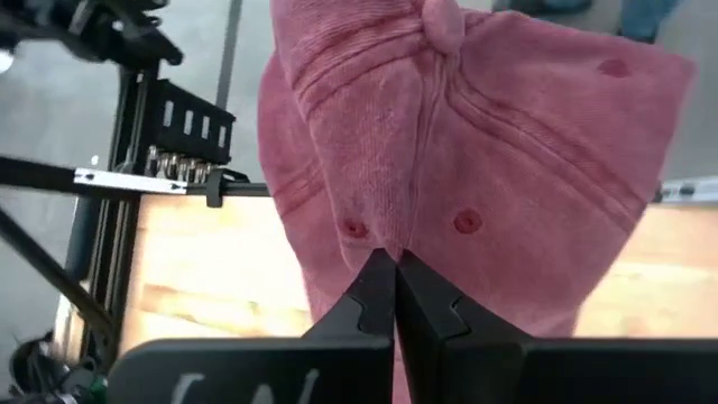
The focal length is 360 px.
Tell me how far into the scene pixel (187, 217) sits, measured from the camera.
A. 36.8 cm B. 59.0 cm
B
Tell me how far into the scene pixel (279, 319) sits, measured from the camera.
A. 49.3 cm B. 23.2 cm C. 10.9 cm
A
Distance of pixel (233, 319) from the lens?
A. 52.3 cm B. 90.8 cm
A
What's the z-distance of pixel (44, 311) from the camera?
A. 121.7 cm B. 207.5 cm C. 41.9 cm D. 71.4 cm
B
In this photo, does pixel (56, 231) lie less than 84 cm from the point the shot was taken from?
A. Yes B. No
B
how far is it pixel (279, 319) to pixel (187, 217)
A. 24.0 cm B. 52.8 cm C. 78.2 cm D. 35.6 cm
A
